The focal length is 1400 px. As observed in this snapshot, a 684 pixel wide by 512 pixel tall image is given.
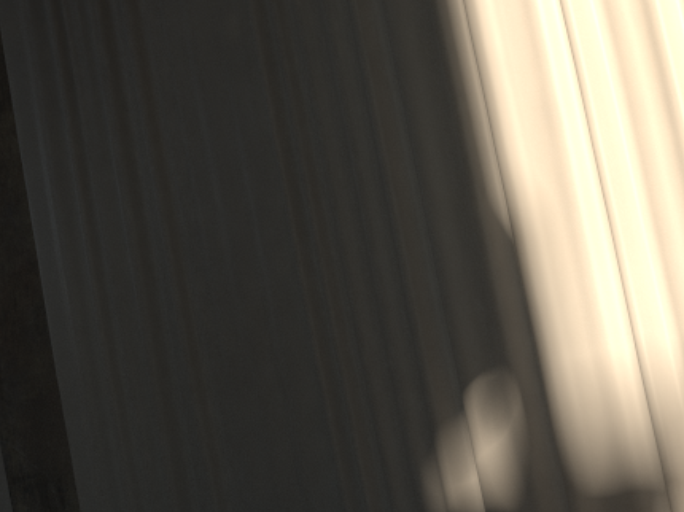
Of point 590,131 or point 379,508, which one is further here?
point 379,508

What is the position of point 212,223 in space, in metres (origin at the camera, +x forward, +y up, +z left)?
(9.22, 0.21, 0.86)

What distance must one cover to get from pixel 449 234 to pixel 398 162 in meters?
0.58

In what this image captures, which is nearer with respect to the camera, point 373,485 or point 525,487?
point 525,487

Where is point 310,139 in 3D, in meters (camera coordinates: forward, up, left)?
(8.67, 0.71, 0.19)

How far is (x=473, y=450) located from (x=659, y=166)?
1.87 m

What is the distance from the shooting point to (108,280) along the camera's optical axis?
9937mm

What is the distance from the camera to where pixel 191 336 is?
9.33 m

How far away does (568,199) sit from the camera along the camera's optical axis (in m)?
7.46

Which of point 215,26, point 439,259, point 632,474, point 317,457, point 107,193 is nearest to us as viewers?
point 632,474

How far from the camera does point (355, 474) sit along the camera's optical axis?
27.7 ft

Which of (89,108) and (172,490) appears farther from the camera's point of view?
(89,108)

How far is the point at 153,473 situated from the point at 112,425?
24.3 inches

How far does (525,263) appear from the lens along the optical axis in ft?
24.8

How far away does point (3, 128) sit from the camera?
36.0ft

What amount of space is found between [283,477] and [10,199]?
3612 millimetres

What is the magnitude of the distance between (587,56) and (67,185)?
4411 mm

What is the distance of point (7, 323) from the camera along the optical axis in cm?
1098

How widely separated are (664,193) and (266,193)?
8.95 ft

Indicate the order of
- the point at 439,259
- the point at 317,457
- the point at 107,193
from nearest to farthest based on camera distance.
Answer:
the point at 439,259
the point at 317,457
the point at 107,193

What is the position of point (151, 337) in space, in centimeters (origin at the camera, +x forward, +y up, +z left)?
(955, -56, 131)

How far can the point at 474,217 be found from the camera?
782 centimetres

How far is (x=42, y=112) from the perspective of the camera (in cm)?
1035
